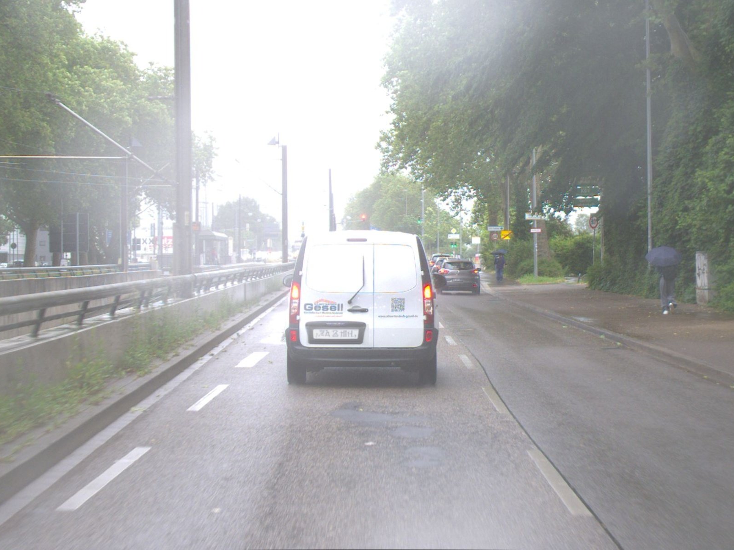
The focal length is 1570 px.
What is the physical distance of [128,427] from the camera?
44.5 ft

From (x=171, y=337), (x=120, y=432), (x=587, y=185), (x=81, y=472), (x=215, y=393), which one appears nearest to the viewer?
(x=81, y=472)

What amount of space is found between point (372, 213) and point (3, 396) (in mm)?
6549

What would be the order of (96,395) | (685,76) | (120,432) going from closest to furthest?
(120,432), (96,395), (685,76)

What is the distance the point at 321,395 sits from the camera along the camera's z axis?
1707 cm

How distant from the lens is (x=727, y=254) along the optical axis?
1570 inches

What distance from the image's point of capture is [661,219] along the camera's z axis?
159ft

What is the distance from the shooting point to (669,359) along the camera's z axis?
2368cm

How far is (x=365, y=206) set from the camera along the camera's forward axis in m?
17.1

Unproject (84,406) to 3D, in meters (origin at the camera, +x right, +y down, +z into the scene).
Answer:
(-2.43, 1.12, 13.49)

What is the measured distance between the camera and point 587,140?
53864 mm

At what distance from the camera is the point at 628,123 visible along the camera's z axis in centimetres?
5298

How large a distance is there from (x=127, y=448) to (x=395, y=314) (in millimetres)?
5369

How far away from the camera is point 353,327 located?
17.2 meters

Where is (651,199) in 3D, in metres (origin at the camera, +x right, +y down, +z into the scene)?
(9.15, -2.42, 50.61)

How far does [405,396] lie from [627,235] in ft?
135

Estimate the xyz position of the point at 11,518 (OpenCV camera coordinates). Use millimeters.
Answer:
(-2035, 1388, 9010)

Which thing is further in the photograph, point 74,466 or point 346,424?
point 346,424

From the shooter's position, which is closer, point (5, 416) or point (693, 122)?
point (5, 416)

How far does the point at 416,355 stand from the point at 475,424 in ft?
9.71

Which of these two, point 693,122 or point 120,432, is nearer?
point 120,432

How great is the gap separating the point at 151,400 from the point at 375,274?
293cm

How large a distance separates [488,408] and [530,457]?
11.3 ft
